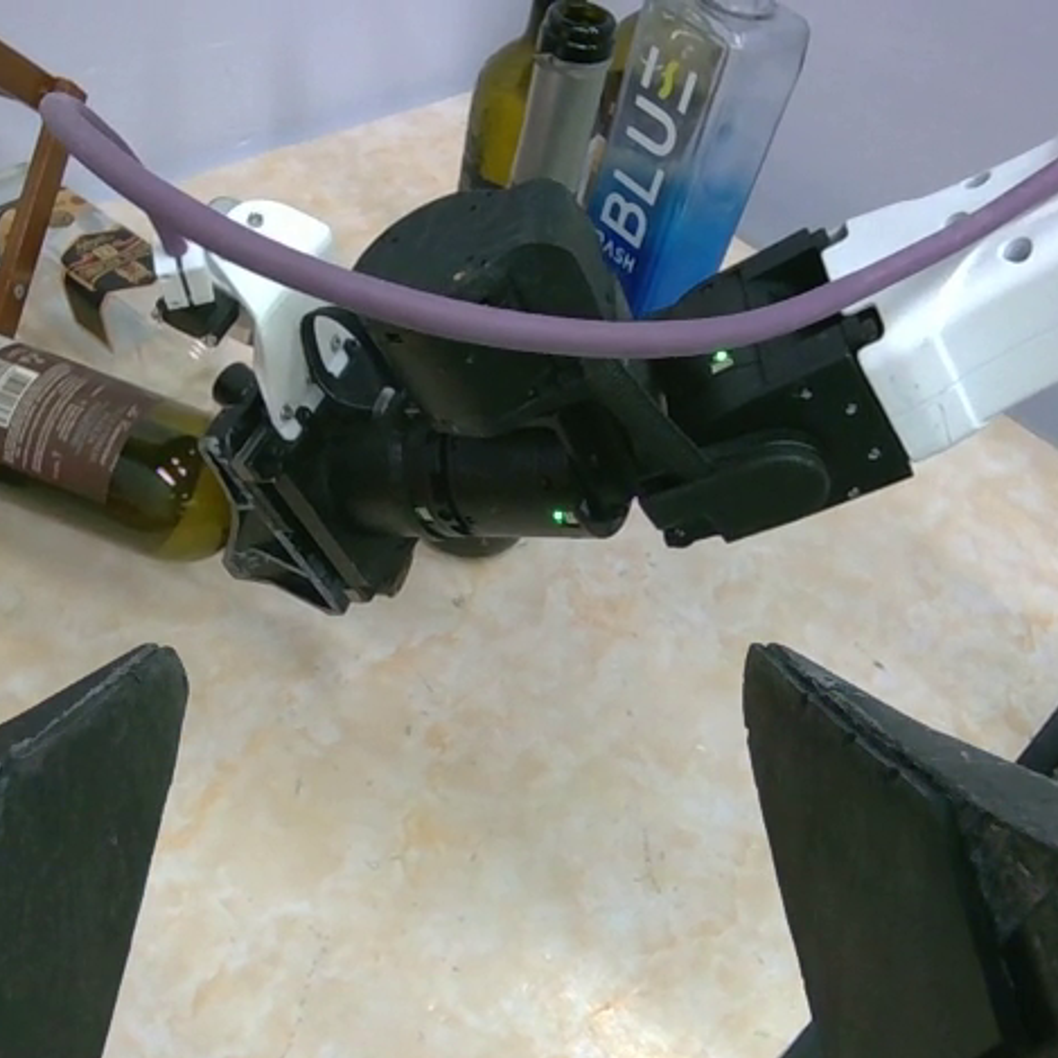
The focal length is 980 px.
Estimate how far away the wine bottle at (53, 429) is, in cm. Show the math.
Actual size ~ 6.9 cm
Opposite edges: (25, 505), (79, 364)
Size in pixels = sqrt((79 - 25)**2 + (505 - 364)**2) = 151 px
Depth = focal length * actual size / size in pixels = 980 * 6.9 / 151 = 44.8 cm
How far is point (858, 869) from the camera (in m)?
0.106
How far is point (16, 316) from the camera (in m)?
0.529
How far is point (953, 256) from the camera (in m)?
0.260
